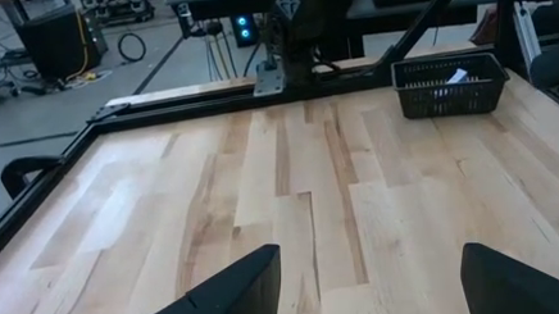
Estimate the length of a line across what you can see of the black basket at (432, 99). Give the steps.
Real size ≈ 14.7 cm
Edge pixels: (396, 90), (506, 81)
Size in the image = √((506 - 396)² + (90 - 81)²) = 110 px
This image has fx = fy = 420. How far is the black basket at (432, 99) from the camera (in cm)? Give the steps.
Distance from the camera = focal length · real size / size in the image = 420 · 14.7 / 110 = 56.1 cm
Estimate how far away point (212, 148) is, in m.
0.611
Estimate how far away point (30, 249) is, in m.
0.464
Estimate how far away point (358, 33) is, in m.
0.962
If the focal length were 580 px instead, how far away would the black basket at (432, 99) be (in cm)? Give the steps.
Distance from the camera = focal length · real size / size in the image = 580 · 14.7 / 110 = 77.5 cm
